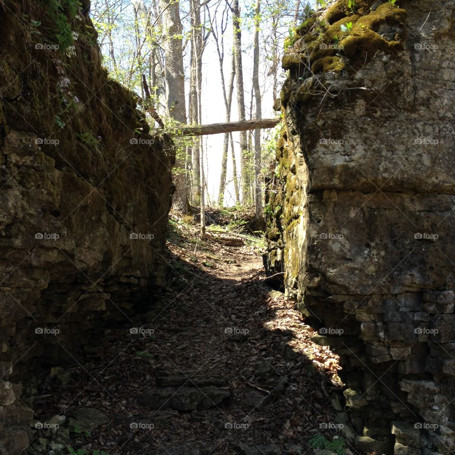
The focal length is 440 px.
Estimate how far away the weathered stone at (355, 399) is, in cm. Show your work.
Endpoints: (343, 391), (364, 406)
Physical span ≈ 37.7 cm
Apparent span = √((364 - 343)² + (406 - 391)²) = 26 px
Distance from the camera = focal length · physical span / apparent span = 440 · 37.7 / 26 = 638.0 cm
